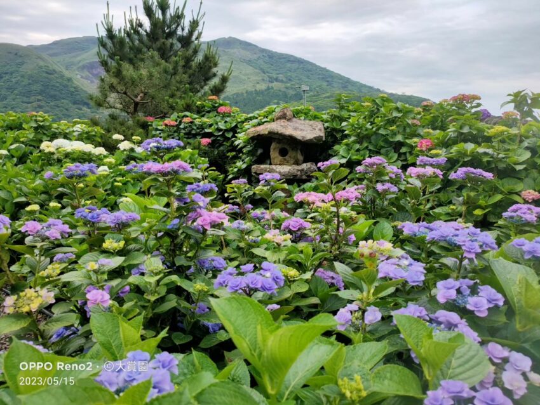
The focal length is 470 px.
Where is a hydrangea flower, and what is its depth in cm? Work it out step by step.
Pixel: (141, 373)
Opposite edges: (94, 379), (177, 369)
Size in the image = √((177 - 94)² + (379 - 369)²) = 84 px
True size ≈ 12.9 cm
Depth = focal length · true size / size in the image = 470 · 12.9 / 84 = 72.2 cm
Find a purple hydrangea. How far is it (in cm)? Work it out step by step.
Pixel: (160, 168)
Opposite edges: (126, 168), (192, 169)
Size in the image = √((192 - 126)² + (169 - 168)²) = 66 px
True size ≈ 22.0 cm
Depth = focal length · true size / size in the image = 470 · 22.0 / 66 = 156.7 cm
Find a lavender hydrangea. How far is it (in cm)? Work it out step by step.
Pixel: (403, 269)
Opposite edges: (378, 265), (424, 273)
Size in the image = √((424 - 378)² + (273 - 265)²) = 47 px
True size ≈ 11.4 cm
Depth = focal length · true size / size in the image = 470 · 11.4 / 47 = 114.0 cm
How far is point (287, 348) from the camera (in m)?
0.728
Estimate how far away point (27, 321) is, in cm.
117.9
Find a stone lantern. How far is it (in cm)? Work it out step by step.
Pixel: (288, 145)
Opposite edges: (278, 173), (297, 119)
Size in the image = √((297 - 278)² + (173 - 119)²) = 57 px
True size ≈ 50.1 cm
Depth = focal length · true size / size in the image = 470 · 50.1 / 57 = 413.1 cm
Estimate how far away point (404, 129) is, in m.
3.697
